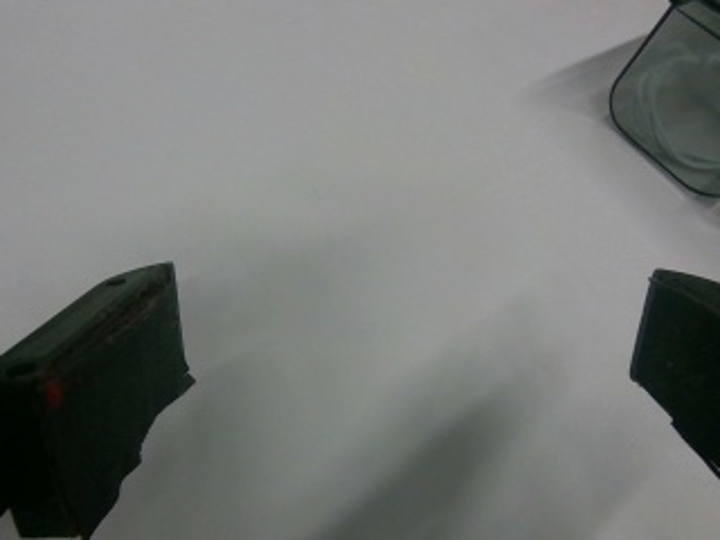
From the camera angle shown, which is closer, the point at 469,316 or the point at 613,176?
the point at 469,316

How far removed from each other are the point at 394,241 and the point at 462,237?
2.2 centimetres

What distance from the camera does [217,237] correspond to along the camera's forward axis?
0.131 m

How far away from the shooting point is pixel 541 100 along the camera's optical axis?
19.3 cm

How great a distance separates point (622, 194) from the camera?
17.4 centimetres

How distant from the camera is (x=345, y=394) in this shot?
11.6cm

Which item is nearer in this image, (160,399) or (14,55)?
(160,399)

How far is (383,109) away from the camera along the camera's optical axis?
0.562 ft

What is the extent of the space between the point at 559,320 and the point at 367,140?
0.269 feet

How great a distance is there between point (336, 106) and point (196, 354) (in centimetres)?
9.7

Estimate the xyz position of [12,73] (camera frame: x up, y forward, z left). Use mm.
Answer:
(59, 145, 104)

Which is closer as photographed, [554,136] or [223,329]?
[223,329]

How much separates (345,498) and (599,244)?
0.114 meters

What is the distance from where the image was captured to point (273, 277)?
12.8 centimetres

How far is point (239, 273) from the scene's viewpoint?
0.127 meters

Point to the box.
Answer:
(716,106)

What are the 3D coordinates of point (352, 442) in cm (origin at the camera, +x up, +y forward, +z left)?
(-3.9, 11.1, 0.2)

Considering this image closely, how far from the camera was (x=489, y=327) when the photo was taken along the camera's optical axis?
13.4 cm
